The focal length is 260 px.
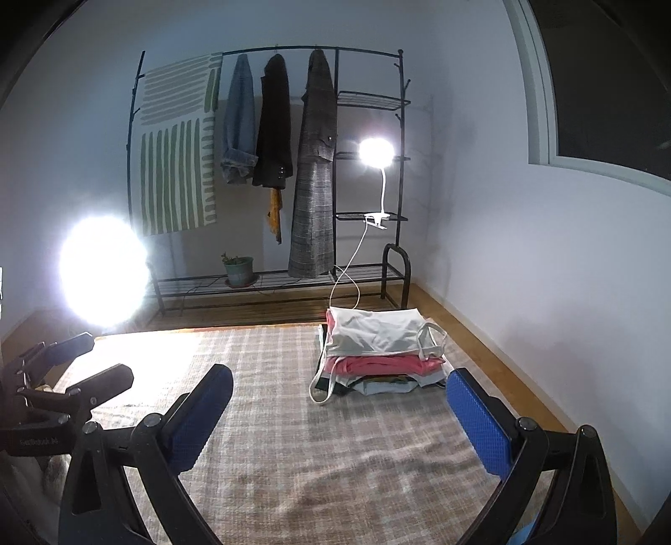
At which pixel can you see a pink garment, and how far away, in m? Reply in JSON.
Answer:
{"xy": [378, 365], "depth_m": 0.469}

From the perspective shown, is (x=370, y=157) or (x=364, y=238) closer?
(x=370, y=157)

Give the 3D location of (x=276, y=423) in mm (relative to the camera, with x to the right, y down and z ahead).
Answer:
(-100, 225, 393)

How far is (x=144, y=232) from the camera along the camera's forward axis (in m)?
0.96

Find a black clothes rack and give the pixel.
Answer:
(336, 125)

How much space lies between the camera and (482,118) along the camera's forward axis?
34.50 inches

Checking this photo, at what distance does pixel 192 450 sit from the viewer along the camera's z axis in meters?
0.07

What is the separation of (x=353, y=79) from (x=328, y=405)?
1634mm

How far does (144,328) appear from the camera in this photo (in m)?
1.12

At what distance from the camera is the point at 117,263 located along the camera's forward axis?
21.53 inches

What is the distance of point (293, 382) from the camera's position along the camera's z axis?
48.9 centimetres

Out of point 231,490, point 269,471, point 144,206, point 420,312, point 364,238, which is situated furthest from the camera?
point 364,238

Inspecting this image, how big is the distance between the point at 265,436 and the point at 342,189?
135.0cm

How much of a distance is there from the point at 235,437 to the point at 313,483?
0.15m

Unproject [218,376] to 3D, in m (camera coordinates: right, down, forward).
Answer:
(-0.048, 0.035, 0.095)

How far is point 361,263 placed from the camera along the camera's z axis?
5.464 ft

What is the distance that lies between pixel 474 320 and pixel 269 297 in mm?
1122

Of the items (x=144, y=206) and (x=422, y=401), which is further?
(x=144, y=206)

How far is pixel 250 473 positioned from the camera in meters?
0.29
